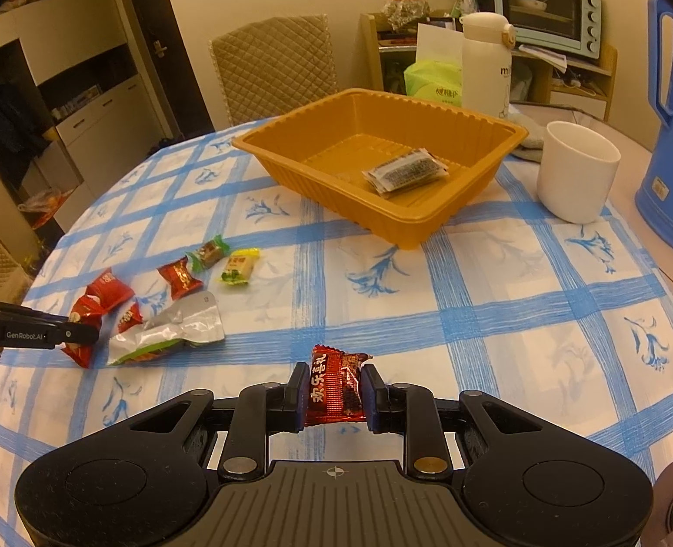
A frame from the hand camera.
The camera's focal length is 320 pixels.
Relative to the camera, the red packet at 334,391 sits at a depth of 128 millimeters.
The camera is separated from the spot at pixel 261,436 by 65 millimeters.
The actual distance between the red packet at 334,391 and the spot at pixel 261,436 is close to 66 millimeters.
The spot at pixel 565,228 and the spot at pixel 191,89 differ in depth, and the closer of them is the spot at pixel 565,228.
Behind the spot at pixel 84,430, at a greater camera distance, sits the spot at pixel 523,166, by 147 millimeters.
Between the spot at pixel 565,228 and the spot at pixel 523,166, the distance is 120 millimeters.
